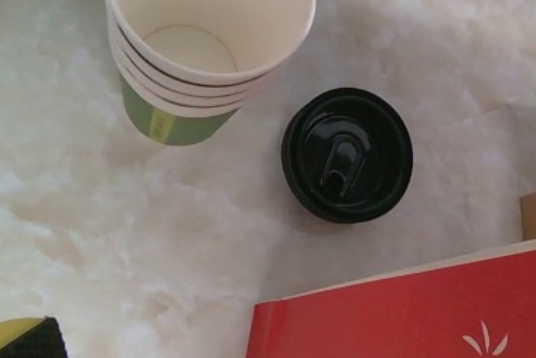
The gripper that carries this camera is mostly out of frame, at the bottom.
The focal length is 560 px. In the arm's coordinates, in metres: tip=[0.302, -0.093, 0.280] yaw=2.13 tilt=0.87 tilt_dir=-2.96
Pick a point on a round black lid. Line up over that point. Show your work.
Round black lid: pixel (345, 149)
Going straight down, the gripper lands at: (153, 341)
Offset right in the picture ≈ 0.111 m
Offset up in the picture ≈ 0.128 m
Picture right, in the arm's axes = (cos(yaw), sin(yaw)) = (cos(2.13), sin(2.13)) = (-0.531, 0.848)
Picture up, in the arm's axes = (-sin(yaw), cos(yaw)) = (-0.848, -0.531)
Move = offset right × picture right + offset up × picture up = 0.111 × (-0.531, 0.848) + 0.128 × (-0.848, -0.531) = (-0.167, 0.026) m
New position = tip + move = (0.302, -0.093) + (-0.167, 0.026) = (0.135, -0.067) m
Distance to move = √((-0.167)² + 0.026²) = 0.169 m
Lined up to begin with (within 0.02 m)? 0.169 ≥ 0.02, so no
